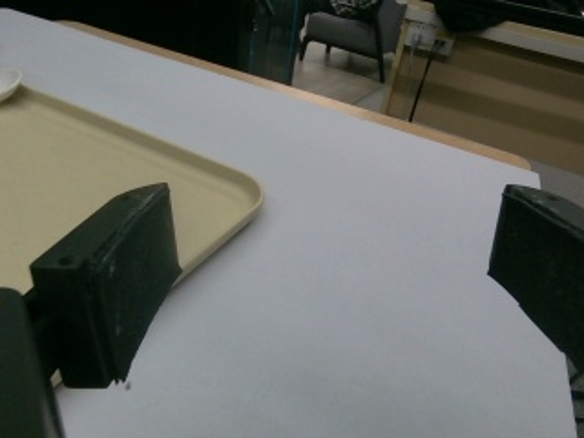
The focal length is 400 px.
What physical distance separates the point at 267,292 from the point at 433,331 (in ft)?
0.30

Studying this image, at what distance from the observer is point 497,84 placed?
137.2 centimetres

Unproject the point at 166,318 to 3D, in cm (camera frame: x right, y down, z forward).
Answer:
(-6.0, 4.8, 19.4)

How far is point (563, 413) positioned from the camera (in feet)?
0.57

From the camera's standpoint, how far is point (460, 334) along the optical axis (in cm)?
20.5

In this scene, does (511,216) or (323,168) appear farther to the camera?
(323,168)

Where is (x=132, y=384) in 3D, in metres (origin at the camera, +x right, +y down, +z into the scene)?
(-0.065, 0.068, 0.165)

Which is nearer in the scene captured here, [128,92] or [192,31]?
[128,92]

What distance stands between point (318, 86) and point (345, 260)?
2694 millimetres

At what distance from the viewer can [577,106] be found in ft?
4.24

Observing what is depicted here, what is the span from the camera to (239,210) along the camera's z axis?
0.27 meters

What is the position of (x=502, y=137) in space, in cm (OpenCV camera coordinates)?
(79.5, -30.6, 144.8)

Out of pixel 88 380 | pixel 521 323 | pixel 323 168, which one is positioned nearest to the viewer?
pixel 88 380

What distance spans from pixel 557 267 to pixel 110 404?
16.1 centimetres

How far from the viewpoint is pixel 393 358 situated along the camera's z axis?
189 millimetres

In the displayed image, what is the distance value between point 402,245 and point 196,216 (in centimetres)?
13.8

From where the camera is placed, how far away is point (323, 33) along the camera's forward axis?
3.03 metres

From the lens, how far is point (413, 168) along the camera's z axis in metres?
0.37

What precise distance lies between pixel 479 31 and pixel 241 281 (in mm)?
1424

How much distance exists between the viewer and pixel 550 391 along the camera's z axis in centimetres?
18.2

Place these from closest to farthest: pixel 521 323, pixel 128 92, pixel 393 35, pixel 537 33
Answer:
pixel 521 323 < pixel 128 92 < pixel 537 33 < pixel 393 35

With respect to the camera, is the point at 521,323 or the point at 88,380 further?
the point at 521,323

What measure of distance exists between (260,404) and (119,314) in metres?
0.11
